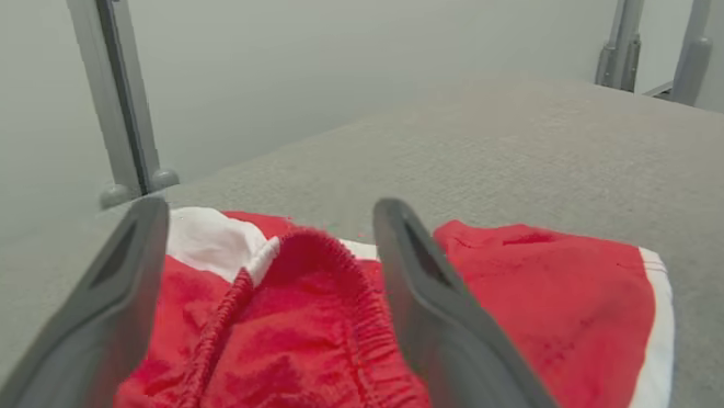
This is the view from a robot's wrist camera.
depth check: the spot at pixel (677,263) vs the spot at pixel (36,61), which is farther
A: the spot at pixel (677,263)
B: the spot at pixel (36,61)
-> B: the spot at pixel (36,61)
farther from camera: the spot at pixel (611,308) or the spot at pixel (497,79)?
A: the spot at pixel (611,308)
B: the spot at pixel (497,79)
-> B: the spot at pixel (497,79)
Tell me the distance from the camera to the spot at pixel (474,404).
A: 9mm
B: 36mm
C: 18mm
D: 70mm
-> D: 70mm
The spot at pixel (448,71): less than 2000mm from camera?
A: No
B: Yes
-> B: Yes
What's the spatial distance between the spot at pixel (611,308) and the spot at pixel (242,35)?
A: 261mm
B: 565mm
C: 120mm
-> B: 565mm
Distance of the spot at pixel (242,35) from the lens?
A: 317mm
B: 683mm
-> B: 683mm
Distance, the spot at pixel (497,79) to the spot at pixel (474,404)?
A: 276mm
B: 2625mm
C: 1239mm
D: 585mm
-> D: 585mm
In three-dimensional space, how far apart are the spot at pixel (36,61) and the spot at pixel (677,263)?
A: 293mm
B: 603mm
C: 420mm
-> B: 603mm
